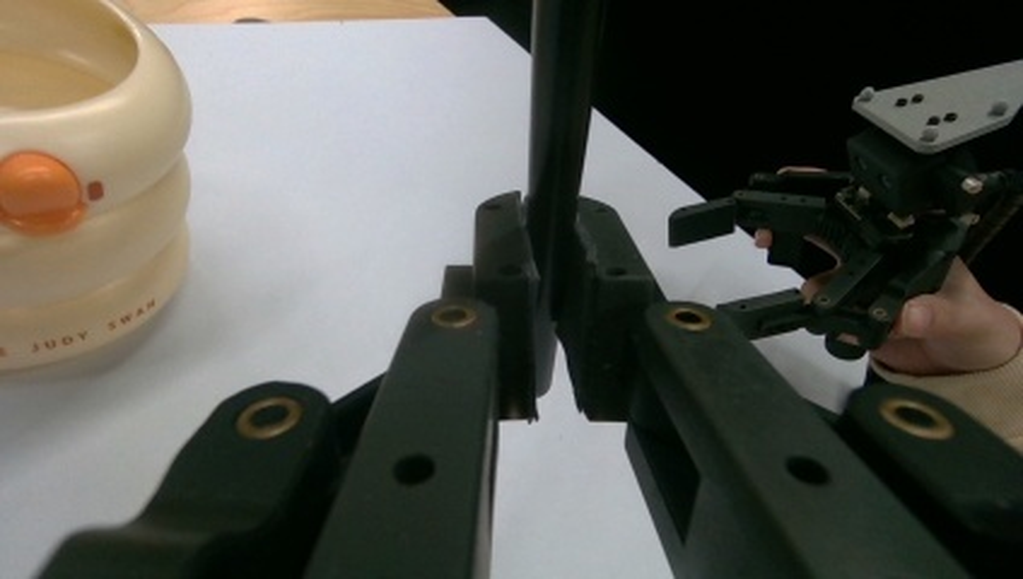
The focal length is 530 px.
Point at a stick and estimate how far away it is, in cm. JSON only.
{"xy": [558, 145], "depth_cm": 8.7}
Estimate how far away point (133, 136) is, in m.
0.14
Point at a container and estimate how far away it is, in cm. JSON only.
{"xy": [73, 191], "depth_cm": 13.3}
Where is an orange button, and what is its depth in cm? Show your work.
Position in the image: (37, 189)
Edge pixels: (43, 155), (43, 232)
Size in pixels = 232 - 155 = 77 px
Physical size ≈ 2.0 cm
Depth = focal length * physical size / size in pixels = 530 * 2.0 / 77 = 13.8 cm
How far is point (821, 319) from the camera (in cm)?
24.4
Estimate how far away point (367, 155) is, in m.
0.33
